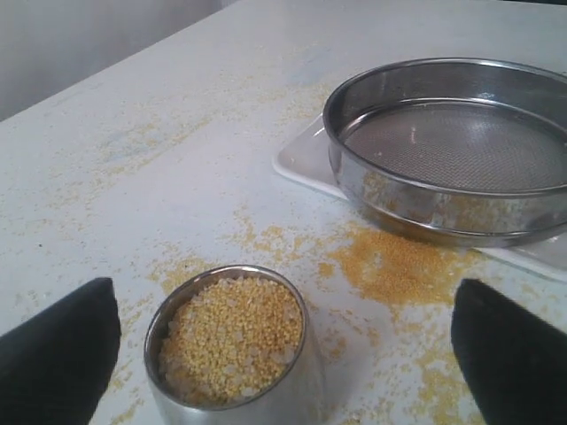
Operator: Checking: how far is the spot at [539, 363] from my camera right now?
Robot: 3.3 in.
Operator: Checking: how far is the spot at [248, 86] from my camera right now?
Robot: 21.4 in.
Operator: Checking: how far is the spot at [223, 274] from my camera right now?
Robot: 8.0 in.
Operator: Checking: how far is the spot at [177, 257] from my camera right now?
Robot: 12.7 in.
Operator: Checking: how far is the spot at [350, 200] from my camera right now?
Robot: 13.0 in.
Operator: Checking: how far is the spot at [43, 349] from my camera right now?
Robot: 3.3 in.
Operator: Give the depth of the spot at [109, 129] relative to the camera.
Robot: 19.3 in.
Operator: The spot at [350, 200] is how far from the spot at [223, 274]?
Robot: 6.0 in.
